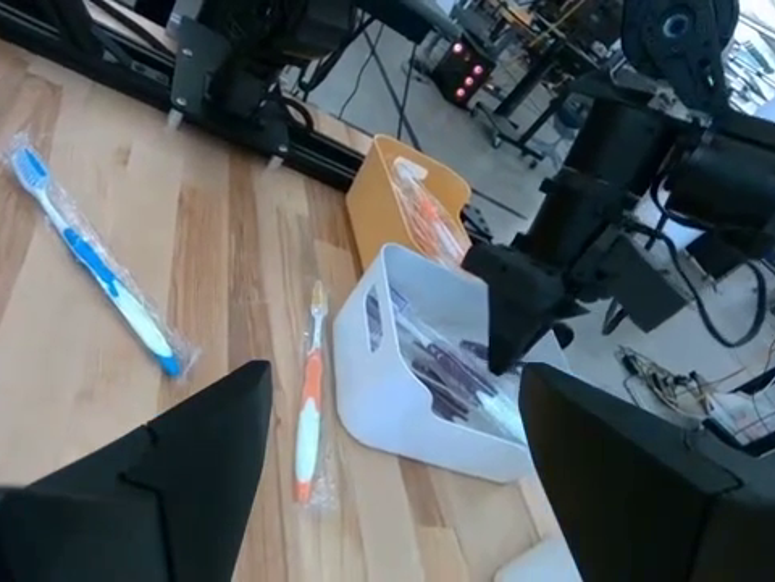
Viewing this image upside down (turned, not mirrored), which side of the blue toothbrush near (96,265) is the orange toothbrush near (312,403) on, left or right? -> Left
If the photo were cut vertically halfway between the blue toothbrush near (96,265) and the orange toothbrush near (312,403), would the orange toothbrush near (312,403) be on the right or left piece? -> Right
